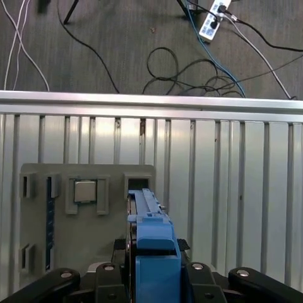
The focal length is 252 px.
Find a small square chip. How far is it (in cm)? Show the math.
Pixel: (84, 190)
Edges: (85, 180), (85, 202)
Apparent span = 202 - 180 = 22 px
Actual span ~ 3.2 cm
Depth = focal length * actual span / apparent span = 252 * 3.2 / 22 = 36.7 cm
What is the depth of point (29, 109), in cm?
39.5
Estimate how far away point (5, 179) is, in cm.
39.3
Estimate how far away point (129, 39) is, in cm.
126.0
